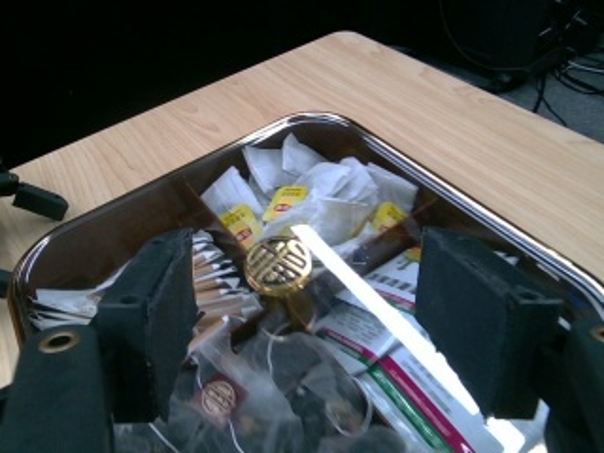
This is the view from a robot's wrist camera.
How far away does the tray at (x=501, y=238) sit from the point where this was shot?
Its depth is about 24.2cm.
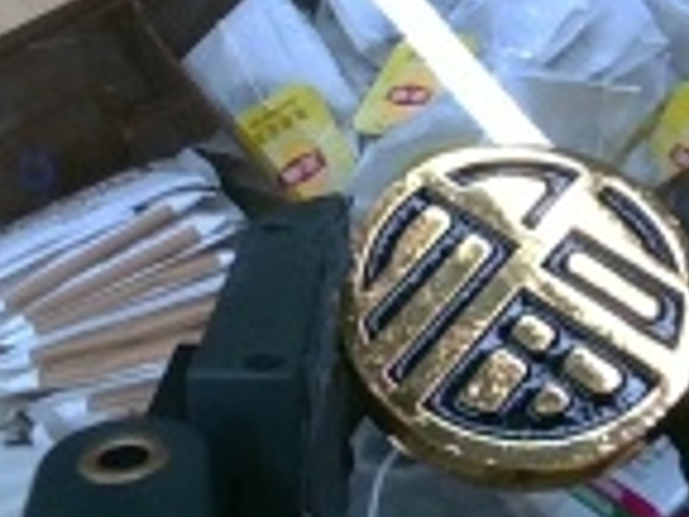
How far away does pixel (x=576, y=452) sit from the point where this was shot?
Its depth is about 8.4cm.
